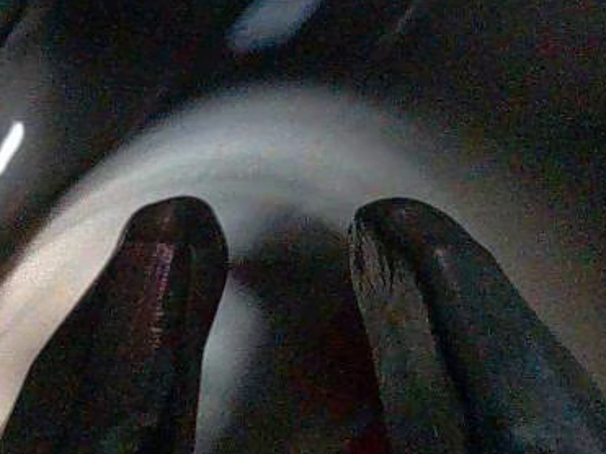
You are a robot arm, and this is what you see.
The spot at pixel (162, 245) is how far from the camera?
8.1 centimetres
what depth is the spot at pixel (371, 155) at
25.8 centimetres
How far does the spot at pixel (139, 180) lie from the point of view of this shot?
33.8 centimetres
